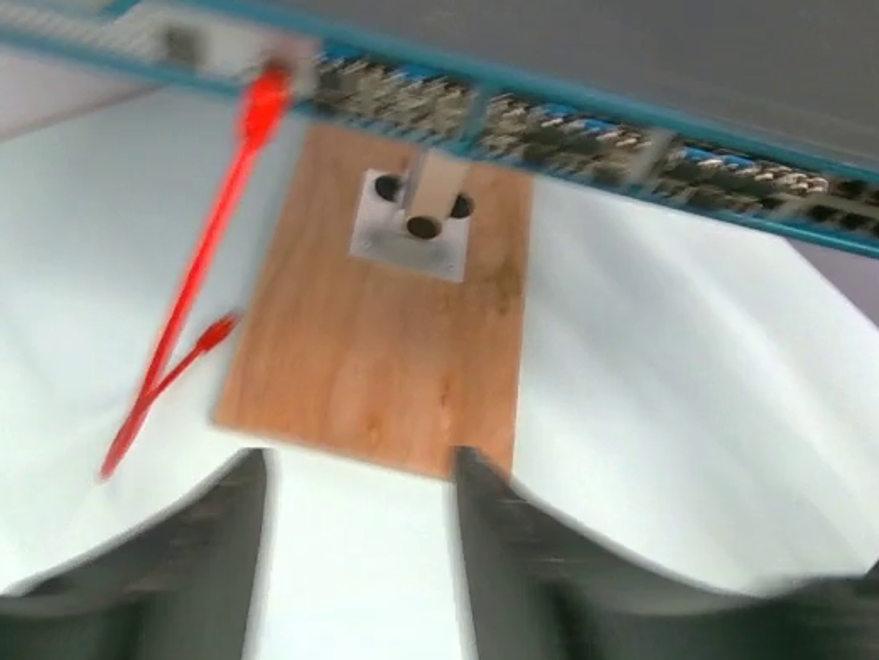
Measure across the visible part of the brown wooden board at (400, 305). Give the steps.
Real size: about 22.0 cm
Edges: (261, 272), (521, 334)
Size in the image = sqrt((521 - 261)^2 + (334 - 272)^2) = 267 px
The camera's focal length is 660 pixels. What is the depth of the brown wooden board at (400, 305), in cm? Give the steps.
Distance = focal length * real size / size in the image = 660 * 22.0 / 267 = 54.4 cm
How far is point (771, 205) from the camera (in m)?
0.261
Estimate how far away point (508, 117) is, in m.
0.238
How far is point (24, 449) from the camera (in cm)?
44.1
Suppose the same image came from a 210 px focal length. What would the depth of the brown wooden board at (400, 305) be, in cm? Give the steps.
Distance = focal length * real size / size in the image = 210 * 22.0 / 267 = 17.3 cm
